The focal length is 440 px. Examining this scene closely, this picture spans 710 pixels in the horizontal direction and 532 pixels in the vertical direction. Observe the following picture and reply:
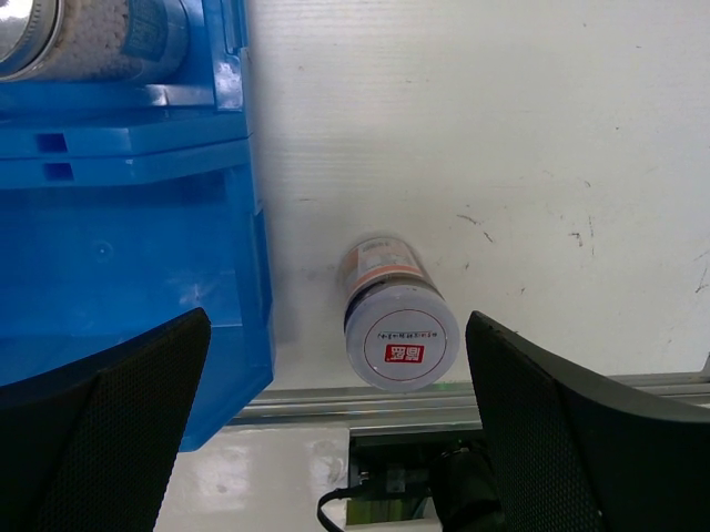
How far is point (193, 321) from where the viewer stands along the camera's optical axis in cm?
13.5

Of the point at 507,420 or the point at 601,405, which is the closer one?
the point at 601,405

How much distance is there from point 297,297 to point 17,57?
0.728 feet

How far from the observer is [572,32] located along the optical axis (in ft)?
0.867

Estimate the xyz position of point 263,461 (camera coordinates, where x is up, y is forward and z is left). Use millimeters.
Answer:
(-163, 373, 79)

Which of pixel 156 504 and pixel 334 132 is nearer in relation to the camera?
pixel 156 504

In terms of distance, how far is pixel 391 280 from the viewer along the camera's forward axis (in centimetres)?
23.7

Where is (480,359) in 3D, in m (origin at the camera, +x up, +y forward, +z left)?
(-0.026, 0.130, -0.038)

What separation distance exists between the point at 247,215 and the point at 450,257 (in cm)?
15.2

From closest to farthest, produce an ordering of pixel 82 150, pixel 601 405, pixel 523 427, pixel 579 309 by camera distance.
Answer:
pixel 601 405
pixel 523 427
pixel 82 150
pixel 579 309

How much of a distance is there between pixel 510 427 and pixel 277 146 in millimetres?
226

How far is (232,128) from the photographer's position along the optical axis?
213mm

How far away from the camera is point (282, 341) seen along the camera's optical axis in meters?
0.335

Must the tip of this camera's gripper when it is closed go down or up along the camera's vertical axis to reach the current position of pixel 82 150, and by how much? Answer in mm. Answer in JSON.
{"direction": "up", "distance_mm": 64}

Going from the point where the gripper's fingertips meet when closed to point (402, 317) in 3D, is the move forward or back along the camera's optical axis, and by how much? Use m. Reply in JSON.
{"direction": "forward", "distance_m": 0.075}

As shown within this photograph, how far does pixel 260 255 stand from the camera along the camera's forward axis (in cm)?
26.0

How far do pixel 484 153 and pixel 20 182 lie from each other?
0.830ft

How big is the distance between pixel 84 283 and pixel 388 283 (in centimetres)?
21.7

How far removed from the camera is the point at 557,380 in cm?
8.7

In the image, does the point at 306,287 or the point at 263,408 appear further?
the point at 263,408

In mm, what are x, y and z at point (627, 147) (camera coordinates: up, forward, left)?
(86, 295, -187)

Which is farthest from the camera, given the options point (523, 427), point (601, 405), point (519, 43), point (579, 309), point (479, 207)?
point (579, 309)

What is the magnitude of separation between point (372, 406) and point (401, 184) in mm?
189

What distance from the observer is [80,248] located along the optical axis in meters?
0.291

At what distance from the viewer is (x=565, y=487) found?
0.079 metres

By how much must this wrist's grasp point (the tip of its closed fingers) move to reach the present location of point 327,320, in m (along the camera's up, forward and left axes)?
(-0.020, 0.181, 0.015)

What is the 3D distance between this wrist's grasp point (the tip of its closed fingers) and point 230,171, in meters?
0.119
